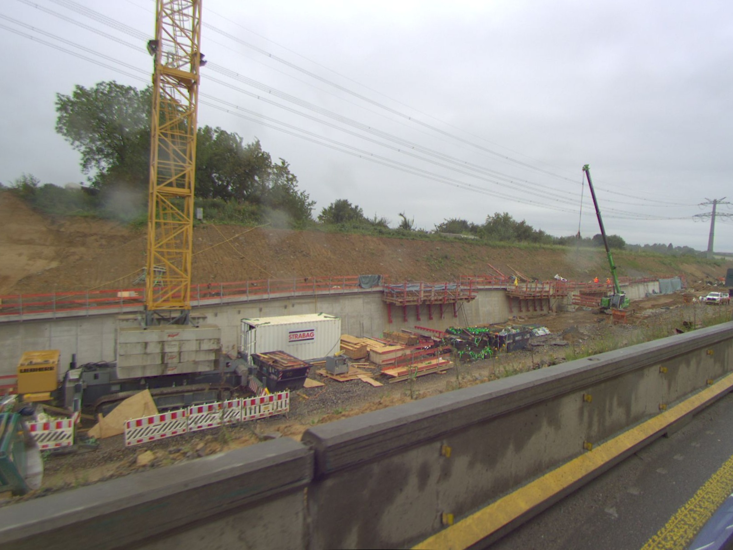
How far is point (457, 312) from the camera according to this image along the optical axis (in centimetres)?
4884

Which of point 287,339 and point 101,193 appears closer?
point 287,339

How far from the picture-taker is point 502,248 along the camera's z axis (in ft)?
232

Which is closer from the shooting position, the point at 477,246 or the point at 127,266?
the point at 127,266

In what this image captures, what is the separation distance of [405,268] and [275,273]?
16.1 metres

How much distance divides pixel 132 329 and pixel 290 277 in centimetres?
1799

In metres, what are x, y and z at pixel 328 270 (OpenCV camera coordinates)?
(-3.66, -0.45, 44.52)

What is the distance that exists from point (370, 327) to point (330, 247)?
11.3 m

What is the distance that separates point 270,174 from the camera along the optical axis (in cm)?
5771

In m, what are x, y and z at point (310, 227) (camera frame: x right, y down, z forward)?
(-6.14, -5.17, 50.98)

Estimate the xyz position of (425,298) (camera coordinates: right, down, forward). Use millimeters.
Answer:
(5669, 2187, 43461)

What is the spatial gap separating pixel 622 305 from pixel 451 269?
21139 mm

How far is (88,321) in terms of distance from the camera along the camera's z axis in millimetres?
28778

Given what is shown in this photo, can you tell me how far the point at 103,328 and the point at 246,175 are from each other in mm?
32907

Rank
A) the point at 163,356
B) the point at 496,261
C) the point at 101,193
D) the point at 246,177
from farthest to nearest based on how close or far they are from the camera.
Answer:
the point at 496,261 > the point at 246,177 > the point at 101,193 > the point at 163,356

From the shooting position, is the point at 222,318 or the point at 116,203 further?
the point at 116,203

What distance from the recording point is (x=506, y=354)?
32.5 meters

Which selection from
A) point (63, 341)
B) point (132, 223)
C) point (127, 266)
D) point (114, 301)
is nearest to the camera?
point (63, 341)

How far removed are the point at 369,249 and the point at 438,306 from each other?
10417 millimetres

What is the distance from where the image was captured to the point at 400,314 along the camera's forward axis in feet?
143

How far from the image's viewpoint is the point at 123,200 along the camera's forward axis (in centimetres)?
5195

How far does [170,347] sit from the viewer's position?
64.6 feet

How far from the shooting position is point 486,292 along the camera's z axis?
52551 millimetres
